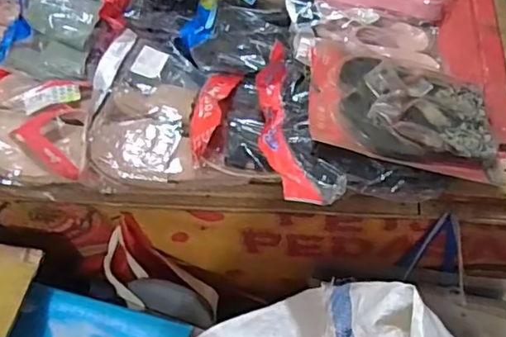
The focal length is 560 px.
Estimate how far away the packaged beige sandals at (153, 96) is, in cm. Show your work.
Edge pixels: (128, 28), (128, 182)
Physical size ≈ 22.4 cm
Size in the image = 182 − 28 = 154 px
Distance from the camera = focal length × physical size / size in the image = 560 × 22.4 / 154 = 81.5 cm
